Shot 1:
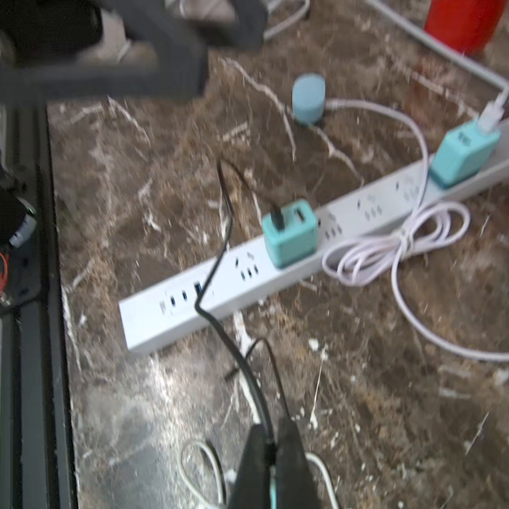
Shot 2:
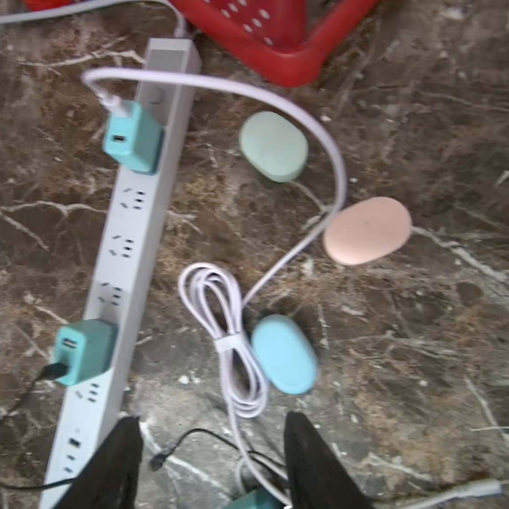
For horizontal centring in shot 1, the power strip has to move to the right.
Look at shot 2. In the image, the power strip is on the left.
